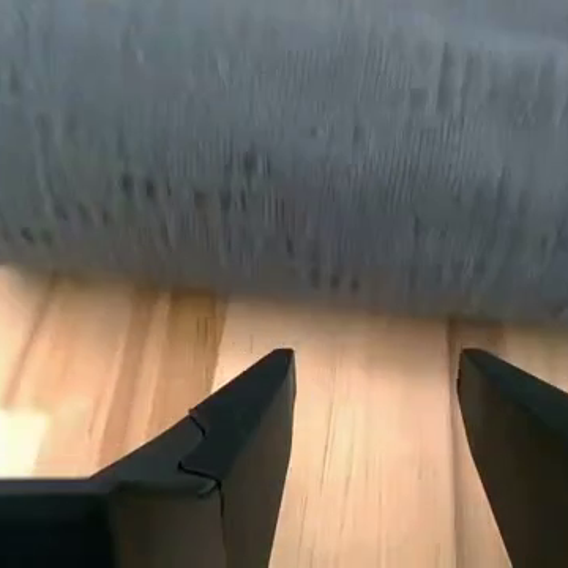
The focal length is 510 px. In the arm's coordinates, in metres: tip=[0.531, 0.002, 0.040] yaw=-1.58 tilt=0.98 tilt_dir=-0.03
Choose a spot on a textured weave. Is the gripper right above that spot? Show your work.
Textured weave: at (393, 155)
Where the gripper would land: (368, 440)
Offset right in the picture ≈ 0.001 m
Offset up in the picture ≈ 0.038 m
Picture right, in the arm's axes = (cos(yaw), sin(yaw)) = (cos(-1.58), sin(-1.58)) = (-0.009, -1.000)
Picture up, in the arm's axes = (-sin(yaw), cos(yaw)) = (1.000, -0.009)
Move = offset right * picture right + offset up * picture up = 0.001 * (-0.009, -1.000) + 0.038 * (1.000, -0.009) = (0.038, -0.001) m
Target = tip + move = (0.531, 0.002) + (0.038, -0.001) = (0.569, 0.001) m
Length of the move = sqrt(0.038^2 + (-0.001)^2) = 0.038 m
Lined up (within 0.02 m)? 0.038 >= 0.02, so no
